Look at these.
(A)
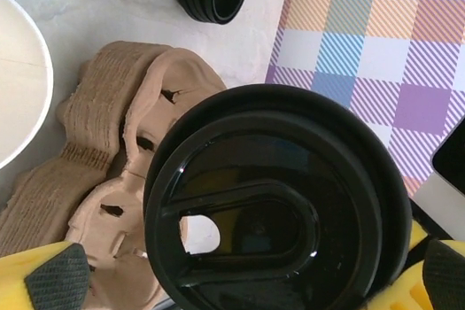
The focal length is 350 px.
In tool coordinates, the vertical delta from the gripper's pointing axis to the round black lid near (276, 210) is 4 mm up.
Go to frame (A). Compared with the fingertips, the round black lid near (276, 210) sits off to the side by 6 mm right.
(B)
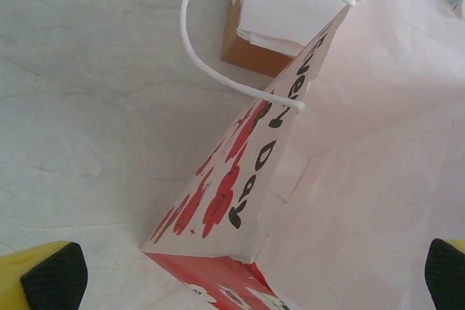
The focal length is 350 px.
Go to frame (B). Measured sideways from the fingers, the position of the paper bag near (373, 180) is 105 mm right.
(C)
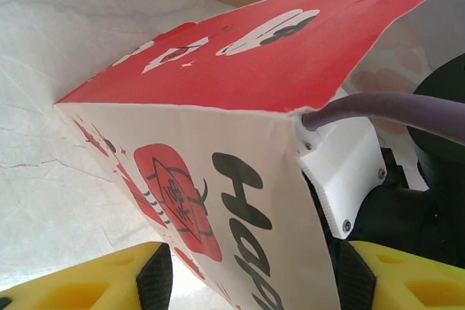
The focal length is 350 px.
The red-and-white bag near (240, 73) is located 52 mm from the end effector's fingertips.
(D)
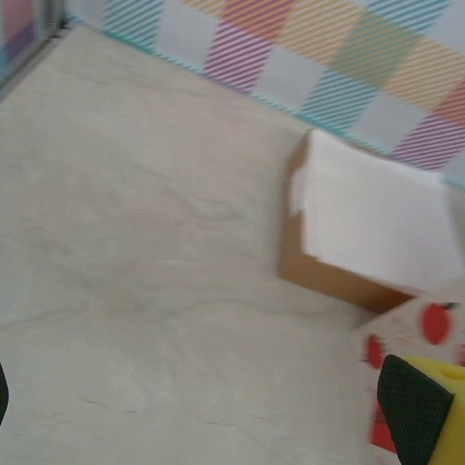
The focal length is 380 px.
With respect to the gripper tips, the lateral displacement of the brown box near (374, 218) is 213 mm right.
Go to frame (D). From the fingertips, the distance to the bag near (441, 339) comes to 299 mm.
